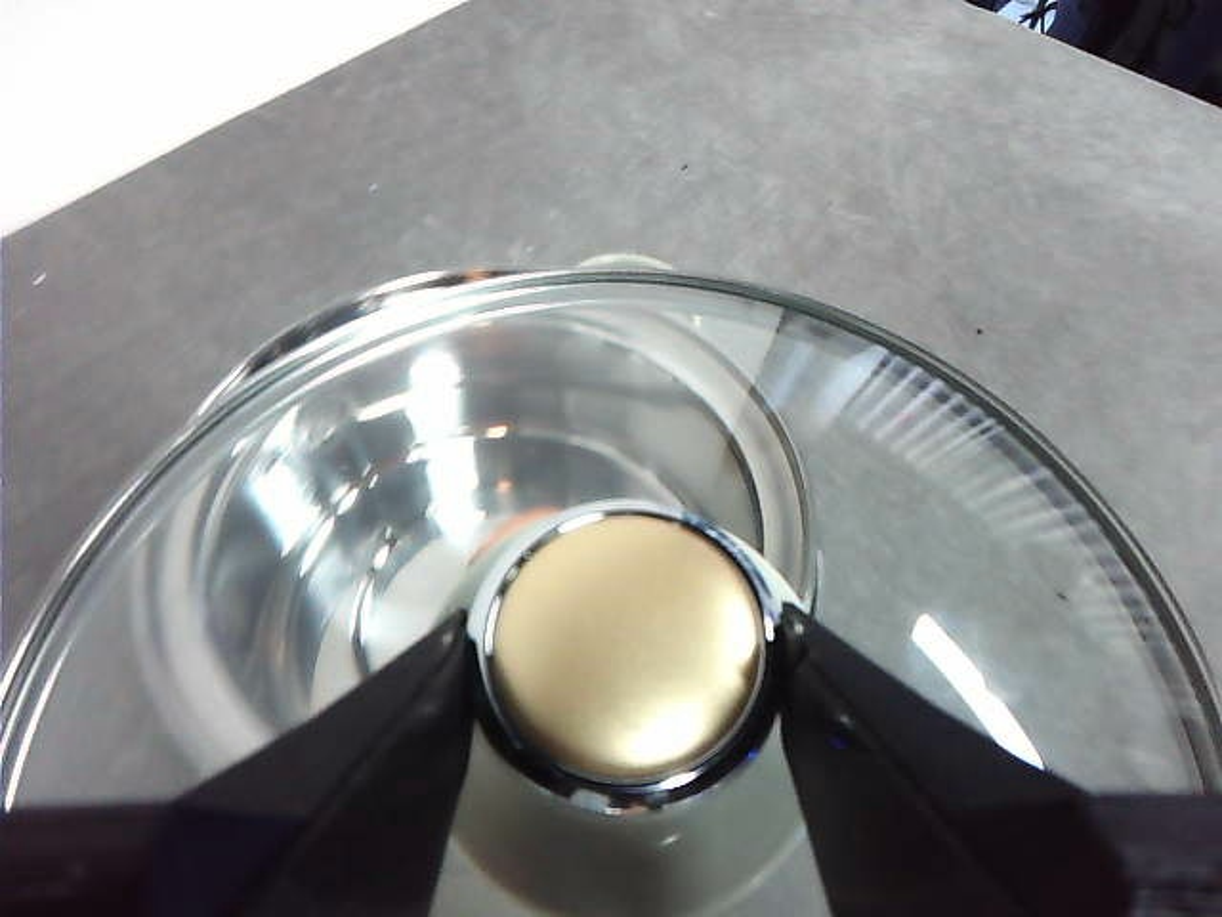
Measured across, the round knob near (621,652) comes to forty-two millimetres.
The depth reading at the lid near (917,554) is four hundred sixty-seven millimetres.
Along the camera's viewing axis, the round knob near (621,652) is one hundred eleven millimetres out.
